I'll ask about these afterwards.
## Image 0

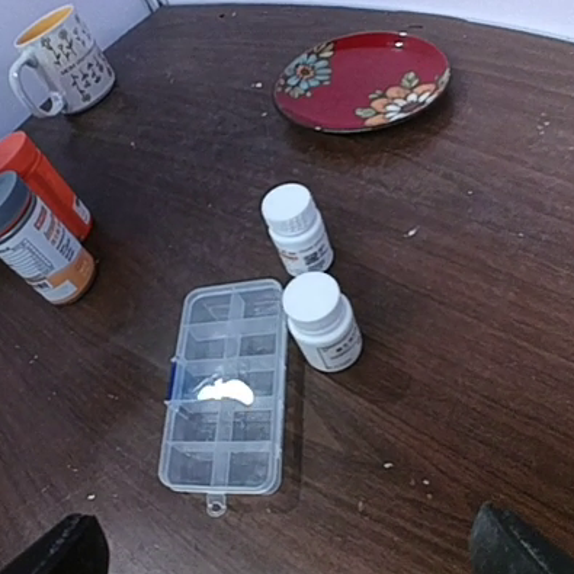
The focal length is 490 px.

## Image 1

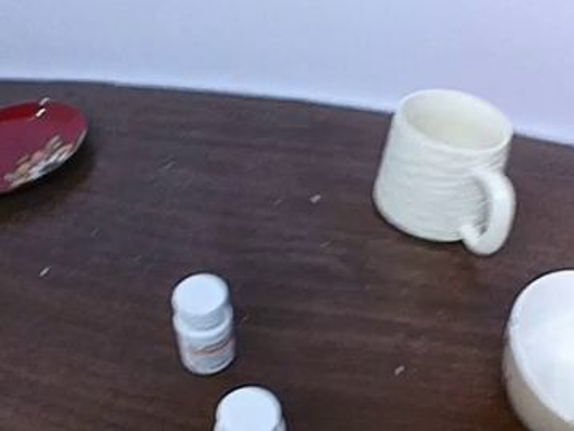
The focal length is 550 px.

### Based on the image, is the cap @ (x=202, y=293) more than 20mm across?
yes

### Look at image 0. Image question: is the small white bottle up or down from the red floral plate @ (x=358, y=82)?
down

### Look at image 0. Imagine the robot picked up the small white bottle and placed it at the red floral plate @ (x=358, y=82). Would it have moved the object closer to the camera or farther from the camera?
farther

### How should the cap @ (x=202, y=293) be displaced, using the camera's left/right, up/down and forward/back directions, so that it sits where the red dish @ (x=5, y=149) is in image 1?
234mm to the left; 124mm up; 186mm forward

